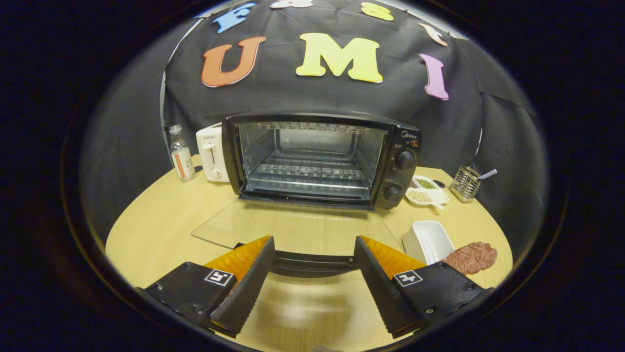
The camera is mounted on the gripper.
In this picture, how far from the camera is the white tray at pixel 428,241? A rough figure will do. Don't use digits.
Twenty-one centimetres

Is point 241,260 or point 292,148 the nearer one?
Point 241,260

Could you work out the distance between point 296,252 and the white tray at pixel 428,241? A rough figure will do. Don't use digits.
Twenty-four centimetres

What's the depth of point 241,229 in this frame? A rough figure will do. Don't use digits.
Twenty-four centimetres

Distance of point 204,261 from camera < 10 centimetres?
No

